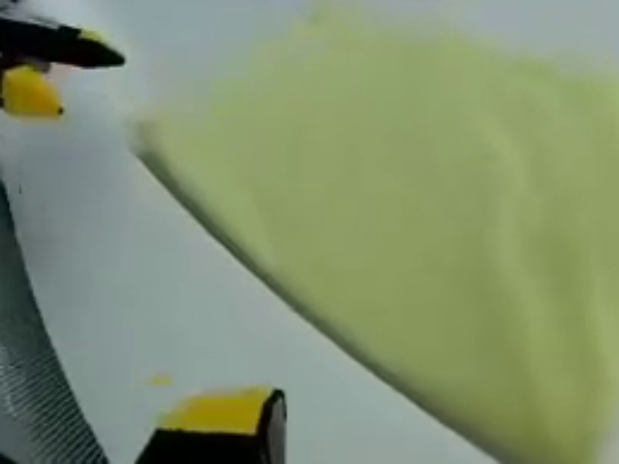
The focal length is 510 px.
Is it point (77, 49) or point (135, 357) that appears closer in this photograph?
point (135, 357)

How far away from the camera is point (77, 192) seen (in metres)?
0.38

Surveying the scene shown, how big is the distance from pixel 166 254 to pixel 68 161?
7.86 inches

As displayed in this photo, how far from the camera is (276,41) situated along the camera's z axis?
0.44 meters

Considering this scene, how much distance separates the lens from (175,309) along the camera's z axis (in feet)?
0.85

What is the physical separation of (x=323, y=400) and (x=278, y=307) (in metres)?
0.05

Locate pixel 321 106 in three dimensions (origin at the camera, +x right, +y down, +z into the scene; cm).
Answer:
(0.6, -8.3, 33.7)

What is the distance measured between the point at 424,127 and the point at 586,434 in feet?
0.64

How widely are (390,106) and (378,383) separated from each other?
7.26 inches

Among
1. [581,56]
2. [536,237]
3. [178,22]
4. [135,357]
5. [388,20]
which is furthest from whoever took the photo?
[178,22]

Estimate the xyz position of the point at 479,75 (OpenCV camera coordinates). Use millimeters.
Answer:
(109, -103, 308)

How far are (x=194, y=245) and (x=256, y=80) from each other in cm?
16.4

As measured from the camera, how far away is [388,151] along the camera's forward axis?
0.28 meters

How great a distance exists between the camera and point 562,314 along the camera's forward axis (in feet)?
0.60

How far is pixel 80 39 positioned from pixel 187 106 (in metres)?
0.11

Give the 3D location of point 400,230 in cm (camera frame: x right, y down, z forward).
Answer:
(4.4, -0.1, 24.3)

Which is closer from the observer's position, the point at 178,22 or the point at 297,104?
the point at 297,104

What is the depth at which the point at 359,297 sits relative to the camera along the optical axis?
225mm

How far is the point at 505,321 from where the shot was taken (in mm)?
192

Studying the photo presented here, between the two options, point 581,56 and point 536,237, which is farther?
point 581,56

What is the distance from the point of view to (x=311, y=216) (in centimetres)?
27.0

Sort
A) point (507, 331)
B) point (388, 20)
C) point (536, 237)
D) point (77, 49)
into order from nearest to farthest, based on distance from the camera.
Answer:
point (507, 331)
point (536, 237)
point (77, 49)
point (388, 20)

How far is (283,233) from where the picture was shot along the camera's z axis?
26.9 centimetres
